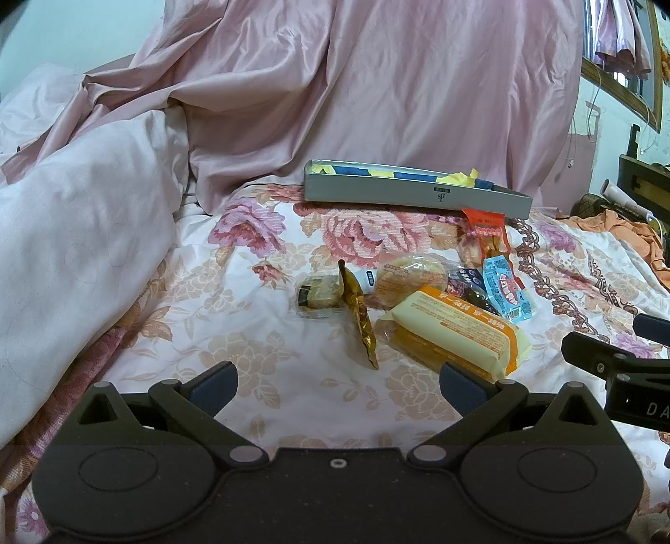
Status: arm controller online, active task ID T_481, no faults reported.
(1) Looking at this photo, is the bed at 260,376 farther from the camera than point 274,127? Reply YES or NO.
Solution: NO.
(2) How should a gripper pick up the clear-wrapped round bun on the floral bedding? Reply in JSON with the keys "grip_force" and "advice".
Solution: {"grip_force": "gentle", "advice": "Close slowly around the sides and avoid squashing the soft bun or tearing its wrapper."}
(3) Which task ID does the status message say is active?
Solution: T_481
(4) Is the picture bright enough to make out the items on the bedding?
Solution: Yes, it's well lit
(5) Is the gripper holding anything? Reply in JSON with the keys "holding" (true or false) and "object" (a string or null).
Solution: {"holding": false, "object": null}
